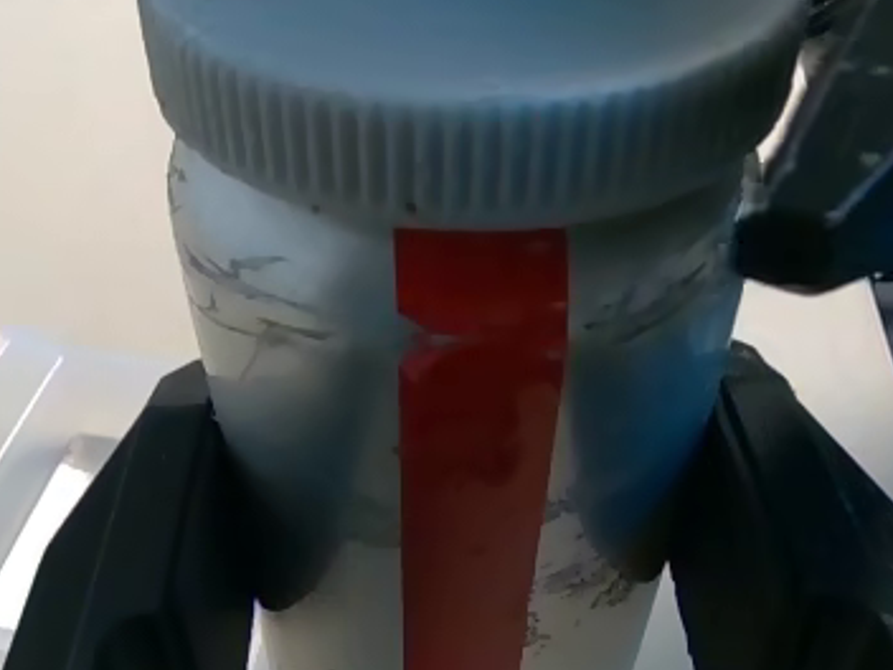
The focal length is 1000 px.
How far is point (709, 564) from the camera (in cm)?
9.6
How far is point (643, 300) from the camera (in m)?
0.076
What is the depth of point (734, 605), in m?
0.090
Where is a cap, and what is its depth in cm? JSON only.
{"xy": [409, 31], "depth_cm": 6.8}
